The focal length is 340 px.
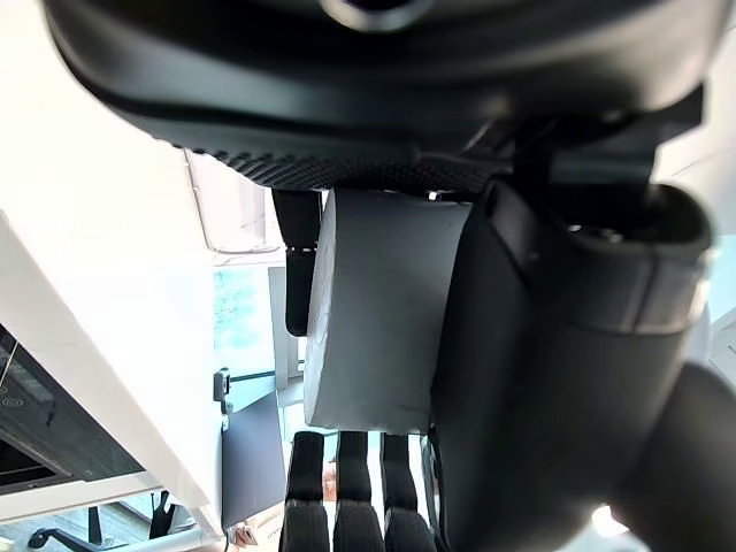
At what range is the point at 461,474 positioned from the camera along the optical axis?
63mm

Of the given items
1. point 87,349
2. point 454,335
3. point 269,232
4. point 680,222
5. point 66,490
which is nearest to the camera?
point 680,222

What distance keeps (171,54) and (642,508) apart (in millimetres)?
87

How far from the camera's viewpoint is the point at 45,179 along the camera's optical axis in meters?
0.19

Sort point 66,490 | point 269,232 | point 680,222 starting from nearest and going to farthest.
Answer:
point 680,222 < point 66,490 < point 269,232

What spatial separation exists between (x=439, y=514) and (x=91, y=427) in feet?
1.53

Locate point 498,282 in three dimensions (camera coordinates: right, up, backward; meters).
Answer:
(0.018, 0.002, -0.054)

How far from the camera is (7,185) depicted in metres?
0.16

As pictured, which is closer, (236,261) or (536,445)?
(536,445)

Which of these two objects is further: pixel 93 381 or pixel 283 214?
pixel 93 381

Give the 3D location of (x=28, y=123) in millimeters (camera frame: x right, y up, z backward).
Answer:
(-191, 90, -178)

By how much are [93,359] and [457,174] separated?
300mm

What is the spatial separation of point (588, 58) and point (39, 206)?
25.9 cm

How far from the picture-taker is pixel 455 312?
0.226 feet

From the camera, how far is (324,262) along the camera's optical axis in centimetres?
8.9

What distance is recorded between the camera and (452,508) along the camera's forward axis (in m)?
0.07

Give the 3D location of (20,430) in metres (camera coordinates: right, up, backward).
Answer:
(-0.379, -0.145, -0.345)

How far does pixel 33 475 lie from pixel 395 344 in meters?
0.61

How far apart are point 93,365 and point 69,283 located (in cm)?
7.7

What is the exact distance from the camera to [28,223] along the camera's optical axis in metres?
0.17

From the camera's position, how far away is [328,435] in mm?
127

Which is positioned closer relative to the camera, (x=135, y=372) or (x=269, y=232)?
(x=135, y=372)

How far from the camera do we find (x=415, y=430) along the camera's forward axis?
0.08 m
